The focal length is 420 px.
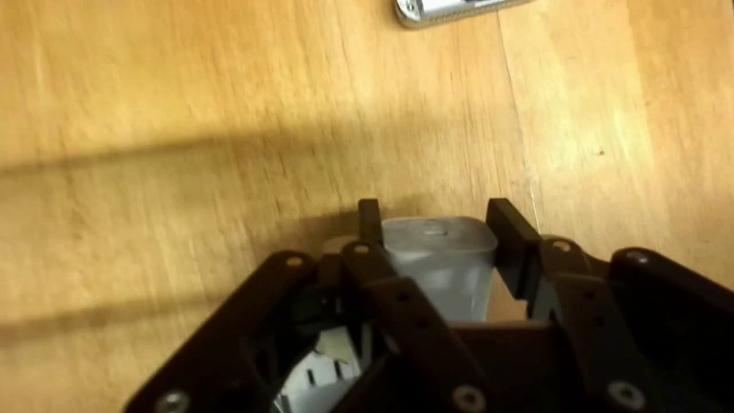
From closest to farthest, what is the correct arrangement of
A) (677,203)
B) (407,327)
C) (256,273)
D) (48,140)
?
(407,327)
(256,273)
(48,140)
(677,203)

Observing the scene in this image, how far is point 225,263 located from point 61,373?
0.098 metres

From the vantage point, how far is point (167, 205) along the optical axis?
217 millimetres

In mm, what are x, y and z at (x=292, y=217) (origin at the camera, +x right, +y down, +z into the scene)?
(-40, 5, 223)

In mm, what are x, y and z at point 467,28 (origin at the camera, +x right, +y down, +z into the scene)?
(54, -99, 230)

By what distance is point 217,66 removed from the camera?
219mm

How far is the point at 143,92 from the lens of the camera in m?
0.215

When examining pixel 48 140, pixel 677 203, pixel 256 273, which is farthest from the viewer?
pixel 677 203

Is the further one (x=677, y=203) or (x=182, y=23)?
(x=677, y=203)

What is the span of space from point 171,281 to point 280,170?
0.262 ft

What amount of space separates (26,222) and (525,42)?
0.277 meters

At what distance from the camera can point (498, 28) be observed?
23.2 centimetres

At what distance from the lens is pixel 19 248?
0.210m

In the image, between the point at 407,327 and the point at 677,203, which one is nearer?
the point at 407,327

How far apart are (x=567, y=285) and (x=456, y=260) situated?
0.170 ft

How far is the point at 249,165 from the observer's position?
0.221m

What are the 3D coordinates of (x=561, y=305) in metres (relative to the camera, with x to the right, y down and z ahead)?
(0.042, 0.021, 0.092)

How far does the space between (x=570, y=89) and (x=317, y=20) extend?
14.4 cm

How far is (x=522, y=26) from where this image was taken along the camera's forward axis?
0.233 metres

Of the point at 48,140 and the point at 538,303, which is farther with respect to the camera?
the point at 48,140

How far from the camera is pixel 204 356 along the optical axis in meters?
0.083

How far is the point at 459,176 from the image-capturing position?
0.760 ft

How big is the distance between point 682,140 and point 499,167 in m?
0.110
